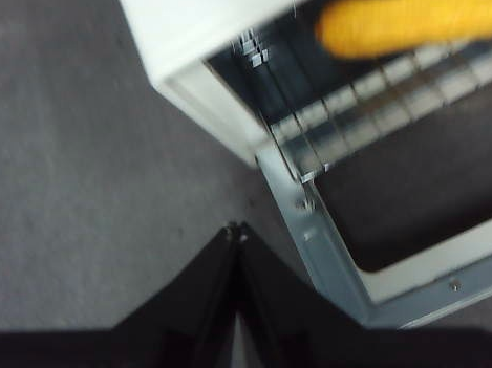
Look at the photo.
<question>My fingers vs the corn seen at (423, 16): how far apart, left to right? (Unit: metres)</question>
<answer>0.113 m right</answer>
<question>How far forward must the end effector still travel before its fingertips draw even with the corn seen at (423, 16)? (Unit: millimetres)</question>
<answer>196 mm</answer>
